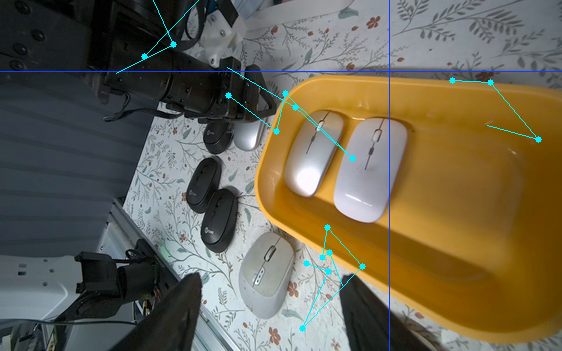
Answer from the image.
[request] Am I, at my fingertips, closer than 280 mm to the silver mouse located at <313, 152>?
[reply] Yes.
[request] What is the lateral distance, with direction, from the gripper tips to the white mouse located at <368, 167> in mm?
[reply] Right 103 mm.
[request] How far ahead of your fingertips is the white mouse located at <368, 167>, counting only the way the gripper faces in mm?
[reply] 131 mm.
